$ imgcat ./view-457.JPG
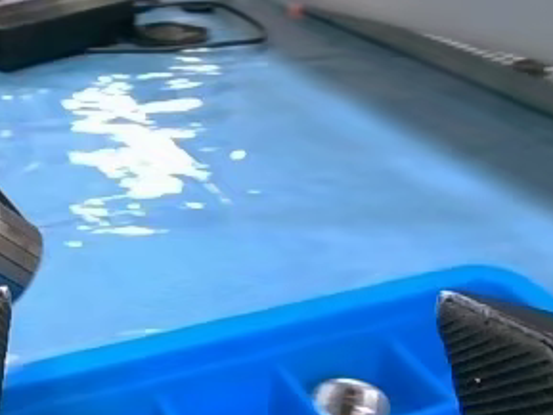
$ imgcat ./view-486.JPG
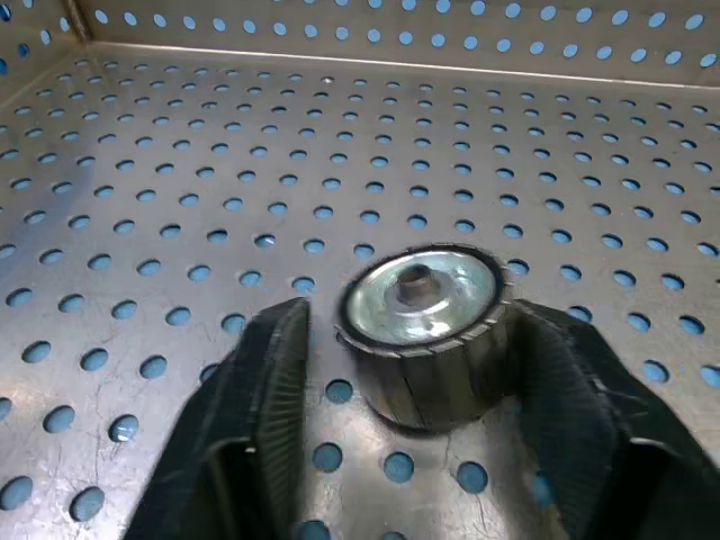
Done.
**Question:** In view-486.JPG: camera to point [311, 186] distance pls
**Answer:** ~148 mm.

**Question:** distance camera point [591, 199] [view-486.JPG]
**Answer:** ~146 mm.

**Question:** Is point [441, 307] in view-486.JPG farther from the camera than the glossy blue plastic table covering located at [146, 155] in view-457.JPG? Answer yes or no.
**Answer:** No.

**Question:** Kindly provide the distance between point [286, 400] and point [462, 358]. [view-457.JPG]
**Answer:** ~206 mm.

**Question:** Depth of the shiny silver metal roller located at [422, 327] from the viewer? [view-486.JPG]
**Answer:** ~84 mm.

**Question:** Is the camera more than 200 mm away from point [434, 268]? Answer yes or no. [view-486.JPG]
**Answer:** No.

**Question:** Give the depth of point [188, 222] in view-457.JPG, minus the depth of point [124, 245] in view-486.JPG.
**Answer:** 371 mm.

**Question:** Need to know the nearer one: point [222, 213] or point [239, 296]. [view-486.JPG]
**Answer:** Point [239, 296].

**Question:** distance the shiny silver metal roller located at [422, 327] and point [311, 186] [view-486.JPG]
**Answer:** ~80 mm.

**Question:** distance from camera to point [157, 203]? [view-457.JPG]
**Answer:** ~522 mm.

